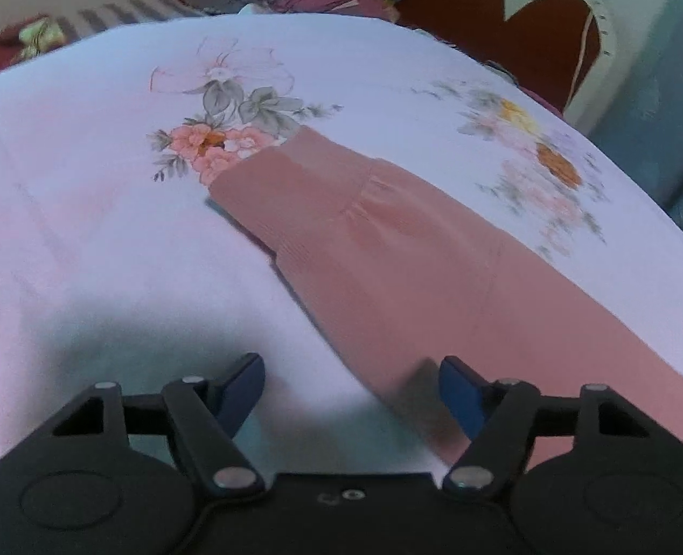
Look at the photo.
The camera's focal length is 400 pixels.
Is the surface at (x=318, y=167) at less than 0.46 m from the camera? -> Yes.
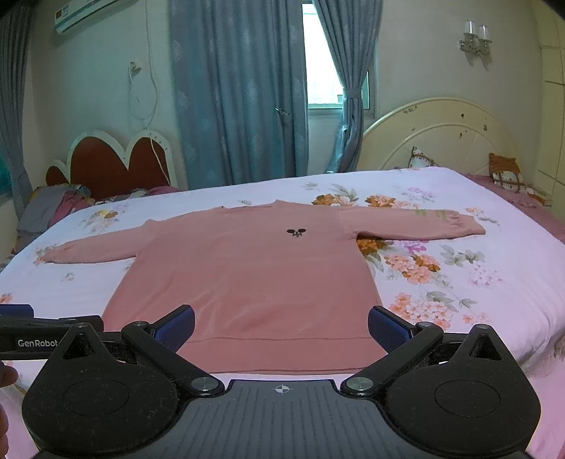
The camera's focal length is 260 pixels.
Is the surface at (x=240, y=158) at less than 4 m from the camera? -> Yes.
